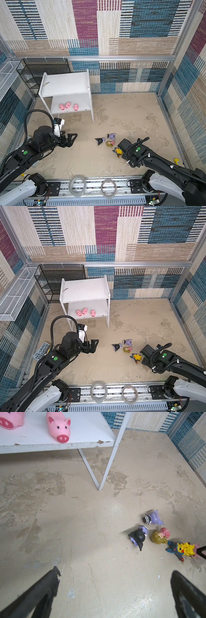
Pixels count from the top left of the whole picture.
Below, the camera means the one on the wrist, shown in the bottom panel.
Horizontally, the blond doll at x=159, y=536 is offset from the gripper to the right.
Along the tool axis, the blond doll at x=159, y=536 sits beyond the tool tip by 208 millimeters.
